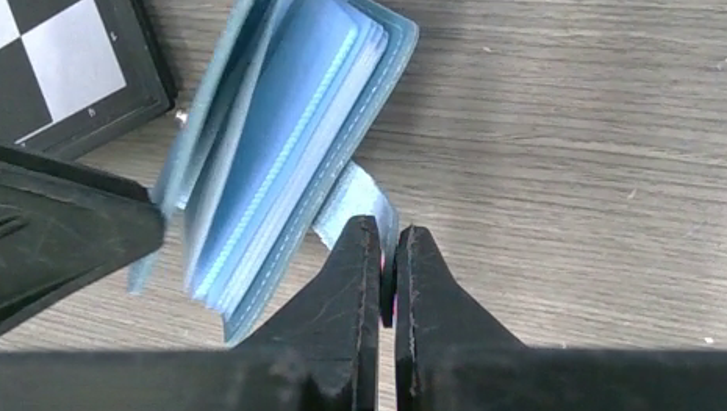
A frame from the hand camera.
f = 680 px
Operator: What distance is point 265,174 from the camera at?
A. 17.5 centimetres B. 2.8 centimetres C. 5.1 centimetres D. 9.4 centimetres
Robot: A
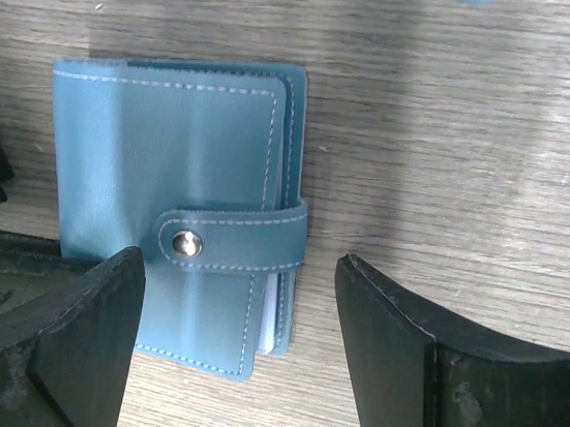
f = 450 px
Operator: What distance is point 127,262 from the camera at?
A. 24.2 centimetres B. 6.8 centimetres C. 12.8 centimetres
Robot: C
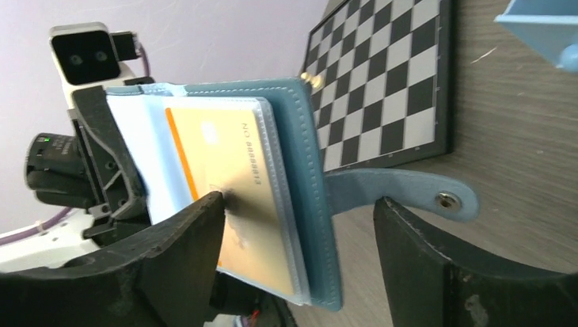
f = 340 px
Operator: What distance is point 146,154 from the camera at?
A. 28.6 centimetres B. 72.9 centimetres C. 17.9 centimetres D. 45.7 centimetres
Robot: C
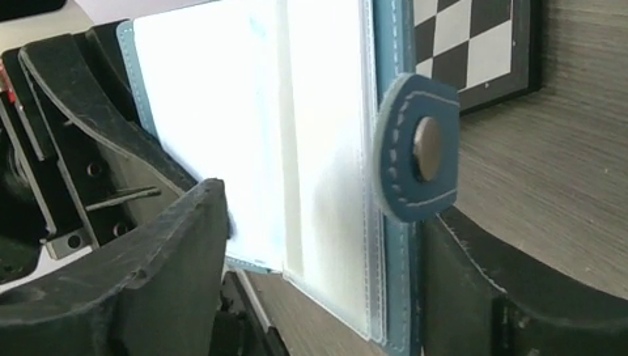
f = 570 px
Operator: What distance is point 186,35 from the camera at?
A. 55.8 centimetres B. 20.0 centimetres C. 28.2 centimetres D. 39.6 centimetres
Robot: B
